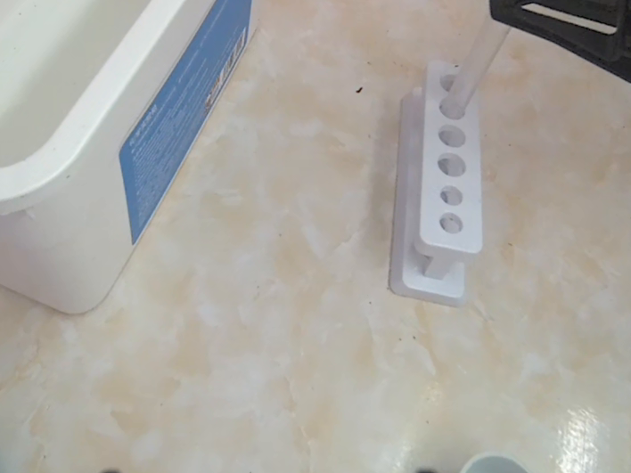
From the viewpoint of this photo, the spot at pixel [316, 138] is 17 inches away.
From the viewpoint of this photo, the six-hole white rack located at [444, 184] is 15 inches away.
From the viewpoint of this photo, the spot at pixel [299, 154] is 17 inches away.
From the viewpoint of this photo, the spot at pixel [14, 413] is 13 inches away.
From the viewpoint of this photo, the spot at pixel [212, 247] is 15 inches away.
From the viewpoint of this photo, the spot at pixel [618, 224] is 17 inches away.
